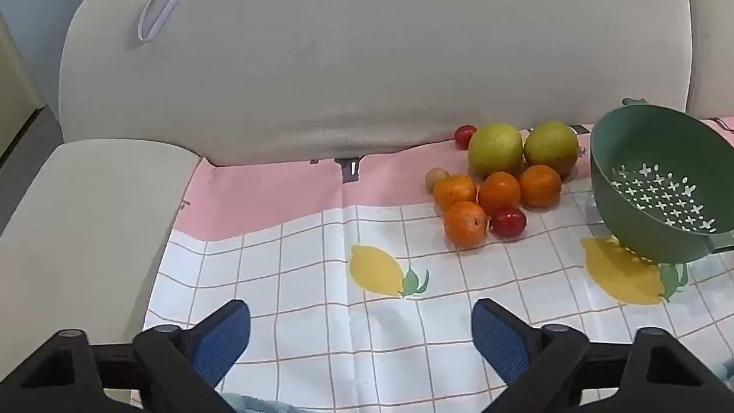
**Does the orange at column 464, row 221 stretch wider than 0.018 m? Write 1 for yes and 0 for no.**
1

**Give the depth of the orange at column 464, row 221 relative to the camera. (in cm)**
I'd estimate 41.9 cm.

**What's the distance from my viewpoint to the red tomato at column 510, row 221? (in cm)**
42.6 cm, roughly.

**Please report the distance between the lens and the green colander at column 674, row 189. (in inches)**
Roughly 17.2 in from the viewpoint.

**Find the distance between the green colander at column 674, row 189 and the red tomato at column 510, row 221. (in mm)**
231 mm

